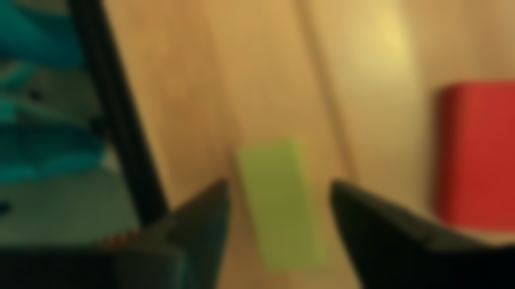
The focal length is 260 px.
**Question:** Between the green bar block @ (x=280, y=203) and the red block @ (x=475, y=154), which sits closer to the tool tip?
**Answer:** The green bar block.

